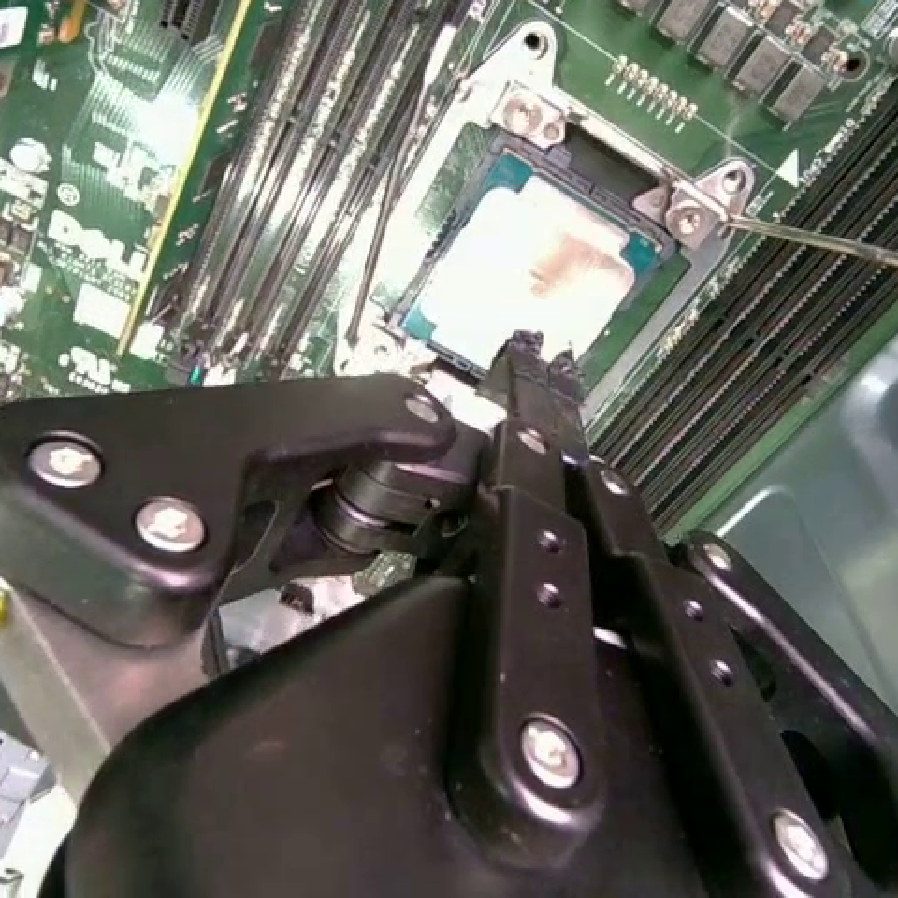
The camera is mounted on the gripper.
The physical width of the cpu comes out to 1.7 in.
